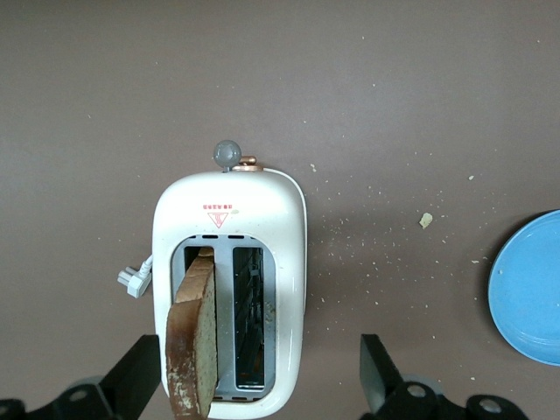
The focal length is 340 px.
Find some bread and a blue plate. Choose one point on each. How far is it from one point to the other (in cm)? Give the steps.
Bread: at (191, 317), depth ~ 22.7 cm
Blue plate: at (523, 290), depth ~ 42.6 cm
Offset across the image ~ 36.8 cm
Depth offset = 42.6 - 22.7 = 19.9 cm
Total distance = sqrt(offset across the image**2 + depth offset**2) = sqrt(36.8**2 + 19.9**2) = 41.8 cm
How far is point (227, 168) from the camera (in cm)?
29.2
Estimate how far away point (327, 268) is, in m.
0.444
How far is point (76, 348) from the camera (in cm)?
48.2
